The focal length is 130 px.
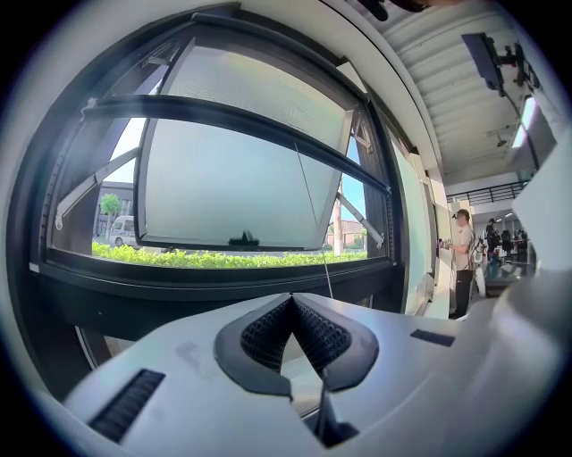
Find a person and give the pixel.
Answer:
(462, 260)

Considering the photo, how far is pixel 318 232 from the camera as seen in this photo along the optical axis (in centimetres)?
69.2

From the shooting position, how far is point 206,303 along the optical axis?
0.131m

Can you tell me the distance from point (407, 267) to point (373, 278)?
0.219 metres

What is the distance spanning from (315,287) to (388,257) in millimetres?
342

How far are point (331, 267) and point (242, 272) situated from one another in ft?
0.534

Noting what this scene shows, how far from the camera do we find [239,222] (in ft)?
1.635

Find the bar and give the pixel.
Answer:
[233, 117]

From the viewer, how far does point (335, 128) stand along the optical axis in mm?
571

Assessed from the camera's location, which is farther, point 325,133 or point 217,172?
point 325,133

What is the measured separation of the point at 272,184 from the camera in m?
0.520

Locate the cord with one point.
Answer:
(309, 196)

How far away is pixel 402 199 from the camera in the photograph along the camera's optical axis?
409 millimetres

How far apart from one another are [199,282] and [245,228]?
39.0cm

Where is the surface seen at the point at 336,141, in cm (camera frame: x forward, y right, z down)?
(59.5, 23.6, -43.3)

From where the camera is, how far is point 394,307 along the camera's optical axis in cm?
37.8

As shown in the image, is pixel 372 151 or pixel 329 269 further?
pixel 372 151

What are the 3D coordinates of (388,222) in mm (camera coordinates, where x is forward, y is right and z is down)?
(414, 347, -16)

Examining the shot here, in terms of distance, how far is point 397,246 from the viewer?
0.397 m

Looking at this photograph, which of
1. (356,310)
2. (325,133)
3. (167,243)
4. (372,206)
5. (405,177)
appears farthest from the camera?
(405,177)
